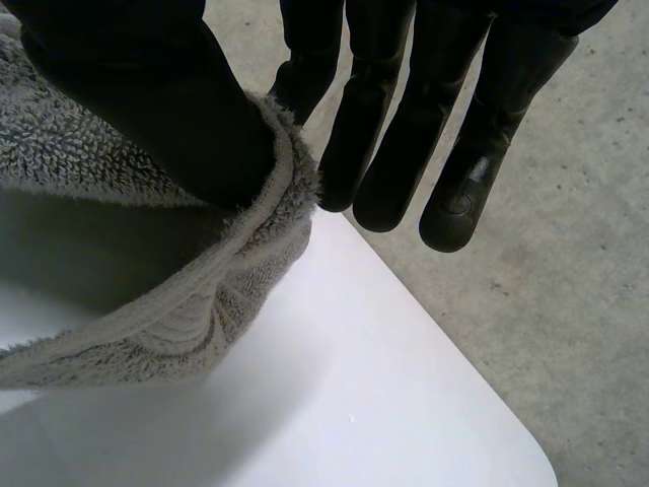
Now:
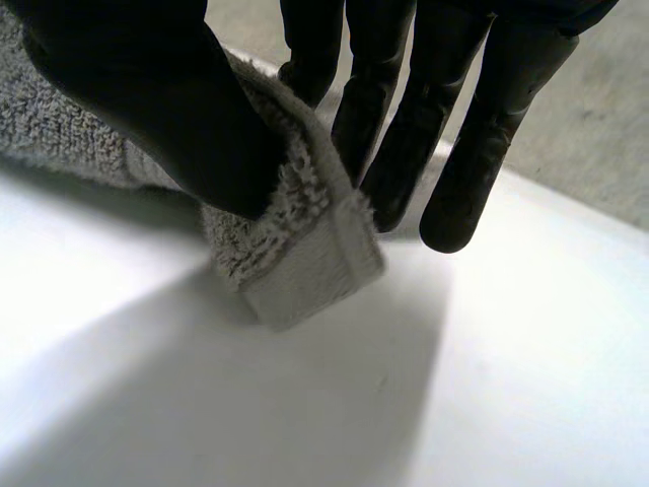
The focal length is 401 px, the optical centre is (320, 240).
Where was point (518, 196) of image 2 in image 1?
[398, 335]
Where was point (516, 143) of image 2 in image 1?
[433, 283]
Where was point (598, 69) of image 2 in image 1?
[516, 254]
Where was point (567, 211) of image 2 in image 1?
[438, 364]
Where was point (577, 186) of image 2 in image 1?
[468, 342]
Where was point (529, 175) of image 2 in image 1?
[434, 315]
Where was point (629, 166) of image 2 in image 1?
[513, 344]
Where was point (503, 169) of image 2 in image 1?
[414, 300]
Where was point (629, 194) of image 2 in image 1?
[506, 368]
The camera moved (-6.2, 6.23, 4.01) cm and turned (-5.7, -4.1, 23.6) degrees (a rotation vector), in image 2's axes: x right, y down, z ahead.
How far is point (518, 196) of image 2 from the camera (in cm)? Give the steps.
In image 1: (398, 335)
Lens distortion: small
Corrected for the turn = (398, 335) rotated by (5.7, 4.1, -23.6) degrees = (450, 251)
Parallax in x = 450 - 518 = -68 px
Pixels from centre = 450 - 320 = 130 px
Depth = (focal length × move right - pixels from centre × move ahead) / parallax = (401 × (-6.2) - 130 × 4.01) / (-68) = (-2486.2 - 521.3) / (-68) = -3007.5 / (-68) = 44.2 cm
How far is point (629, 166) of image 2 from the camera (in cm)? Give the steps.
In image 1: (513, 344)
Lens distortion: small
Corrected for the turn = (513, 344) rotated by (5.7, 4.1, -23.6) degrees = (565, 213)
Parallax in x = 565 - 629 = -64 px
Pixels from centre = 565 - 320 = 245 px
Depth = (focal length × move right - pixels from centre × move ahead) / parallax = (401 × (-6.2) - 245 × 4.01) / (-64) = (-2486.2 - 982.45) / (-64) = -3468.65 / (-64) = 54.2 cm
